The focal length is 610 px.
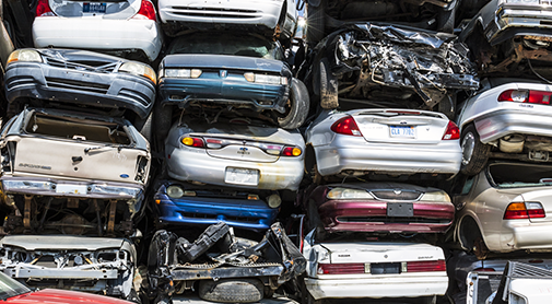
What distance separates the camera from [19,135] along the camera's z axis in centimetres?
651

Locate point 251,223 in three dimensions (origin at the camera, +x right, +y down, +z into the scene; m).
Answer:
(-0.30, 0.87, 7.52)

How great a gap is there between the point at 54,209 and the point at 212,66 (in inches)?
101

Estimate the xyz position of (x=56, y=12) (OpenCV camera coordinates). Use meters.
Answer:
(-2.93, -1.86, 8.00)

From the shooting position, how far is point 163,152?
811cm

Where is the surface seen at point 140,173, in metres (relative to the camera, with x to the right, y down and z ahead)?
(-1.53, 0.24, 6.87)

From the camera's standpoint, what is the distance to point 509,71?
29.9 ft

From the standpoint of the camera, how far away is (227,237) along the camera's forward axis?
714 cm

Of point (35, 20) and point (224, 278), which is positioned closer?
point (224, 278)

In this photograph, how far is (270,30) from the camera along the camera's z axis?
27.4ft

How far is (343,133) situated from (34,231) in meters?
3.80

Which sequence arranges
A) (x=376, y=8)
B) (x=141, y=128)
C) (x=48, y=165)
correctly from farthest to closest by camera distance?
(x=376, y=8) > (x=141, y=128) > (x=48, y=165)

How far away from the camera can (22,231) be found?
22.9ft

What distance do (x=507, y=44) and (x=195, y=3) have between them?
14.4 ft

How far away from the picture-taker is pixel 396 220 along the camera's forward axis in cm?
732

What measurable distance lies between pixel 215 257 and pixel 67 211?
1.94 m

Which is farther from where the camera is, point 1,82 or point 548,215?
point 1,82

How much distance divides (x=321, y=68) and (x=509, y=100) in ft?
7.85

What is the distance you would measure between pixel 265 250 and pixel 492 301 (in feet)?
8.81

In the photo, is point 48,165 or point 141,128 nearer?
point 48,165

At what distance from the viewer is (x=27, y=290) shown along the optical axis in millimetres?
4671

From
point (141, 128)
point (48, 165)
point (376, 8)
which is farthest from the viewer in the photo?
point (376, 8)

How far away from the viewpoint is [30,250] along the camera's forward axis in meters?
6.40
